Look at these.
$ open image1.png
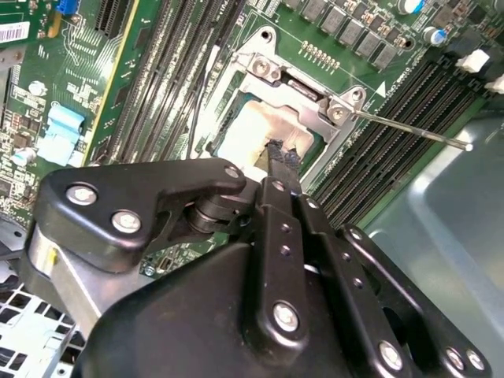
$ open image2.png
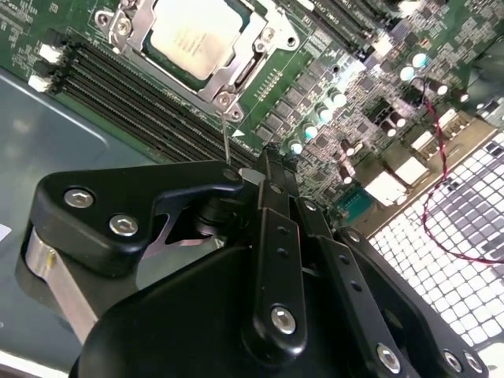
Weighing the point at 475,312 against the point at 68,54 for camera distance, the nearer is the point at 475,312.
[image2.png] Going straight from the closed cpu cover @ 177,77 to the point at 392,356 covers 17.9 centimeters.
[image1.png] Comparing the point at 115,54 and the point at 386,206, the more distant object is the point at 386,206.
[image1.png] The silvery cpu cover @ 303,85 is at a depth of 15.9 centimeters.
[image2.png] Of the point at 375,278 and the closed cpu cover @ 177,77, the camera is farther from the closed cpu cover @ 177,77.
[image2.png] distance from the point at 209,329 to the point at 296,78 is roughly 16.6 centimeters
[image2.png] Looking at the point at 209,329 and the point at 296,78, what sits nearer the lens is the point at 209,329.
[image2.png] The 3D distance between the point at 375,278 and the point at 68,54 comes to 19.7 centimeters.
